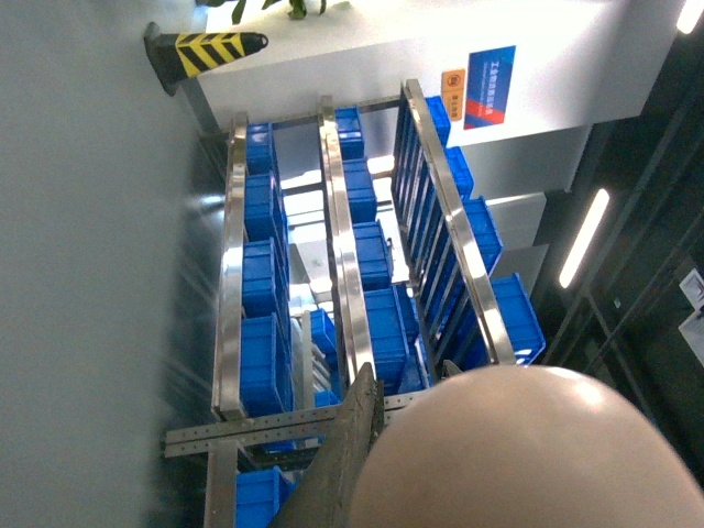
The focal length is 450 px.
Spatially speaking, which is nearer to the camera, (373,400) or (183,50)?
(373,400)

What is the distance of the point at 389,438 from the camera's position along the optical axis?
8.0 cm

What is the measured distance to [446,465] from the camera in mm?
69

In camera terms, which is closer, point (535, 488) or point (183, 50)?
point (535, 488)

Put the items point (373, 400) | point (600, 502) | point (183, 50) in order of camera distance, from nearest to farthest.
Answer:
point (600, 502) → point (373, 400) → point (183, 50)

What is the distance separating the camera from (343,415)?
0.09 m

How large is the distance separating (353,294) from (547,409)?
73.78 inches

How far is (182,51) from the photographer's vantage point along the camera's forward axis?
2.51 meters

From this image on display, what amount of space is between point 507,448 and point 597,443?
0.01 m

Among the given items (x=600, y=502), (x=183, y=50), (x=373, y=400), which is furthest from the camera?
(x=183, y=50)

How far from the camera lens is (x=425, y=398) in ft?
0.27

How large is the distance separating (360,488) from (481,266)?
1918 mm

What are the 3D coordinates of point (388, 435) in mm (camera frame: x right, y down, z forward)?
(5, 30, 82)

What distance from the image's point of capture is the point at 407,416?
83 millimetres

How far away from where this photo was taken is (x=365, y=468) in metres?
0.08

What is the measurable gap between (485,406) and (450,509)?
0.058ft

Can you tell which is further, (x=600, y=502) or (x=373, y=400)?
(x=373, y=400)

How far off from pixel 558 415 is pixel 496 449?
0.01 metres

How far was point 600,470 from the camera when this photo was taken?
2.49 inches

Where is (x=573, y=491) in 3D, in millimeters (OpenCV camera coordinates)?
(30, 31, 62)

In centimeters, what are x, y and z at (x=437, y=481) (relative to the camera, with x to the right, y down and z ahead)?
(1.2, 3.2, 6.8)

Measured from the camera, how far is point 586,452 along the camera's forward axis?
6.5cm
